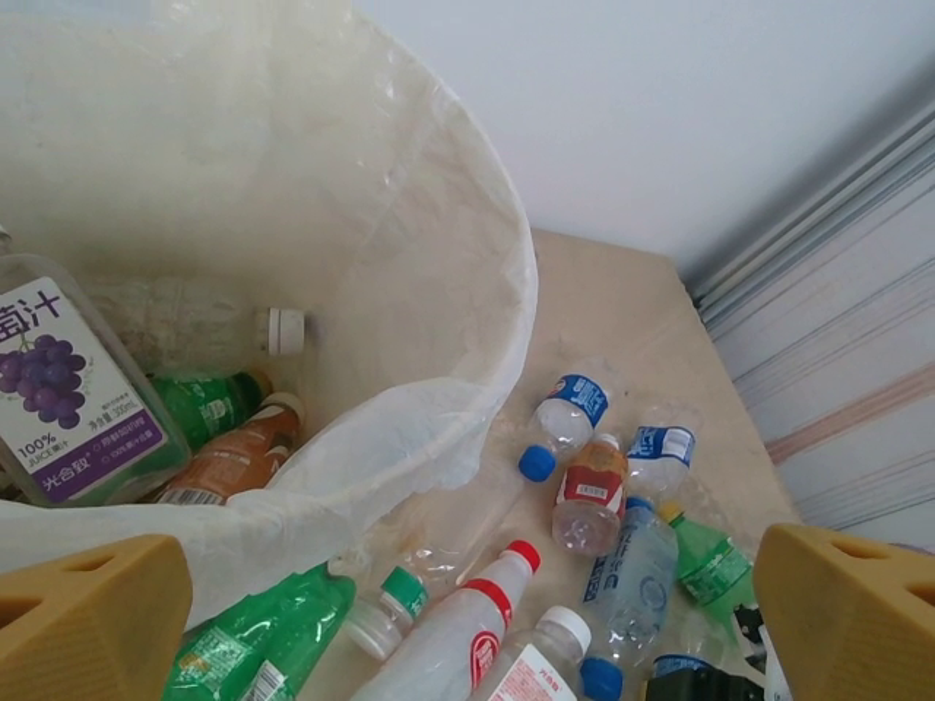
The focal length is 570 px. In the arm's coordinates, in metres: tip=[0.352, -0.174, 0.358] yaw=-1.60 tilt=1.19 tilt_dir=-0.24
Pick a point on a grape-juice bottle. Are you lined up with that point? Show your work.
Grape-juice bottle: pixel (89, 437)
Going straight down, the gripper lands: below the image
Error right in the image ≈ -0.092 m
Error up in the image ≈ 0.100 m
Image right, in the arm's axes = (cos(yaw), sin(yaw)) = (cos(-1.60), sin(-1.60)) = (-0.029, -1.000)
Image up, in the arm's axes = (-sin(yaw), cos(yaw)) = (1.000, -0.029)
Move = error right × image right + error up × image up = -0.092 × (-0.029, -1.000) + 0.100 × (1.000, -0.029) = (0.103, 0.089) m
New position = tip + move = (0.352, -0.174) + (0.103, 0.089) = (0.455, -0.085) m
Distance to move = √(0.103² + 0.089²) = 0.136 m
Lined up (within 0.02 m)? 0.136 ≥ 0.02, so no
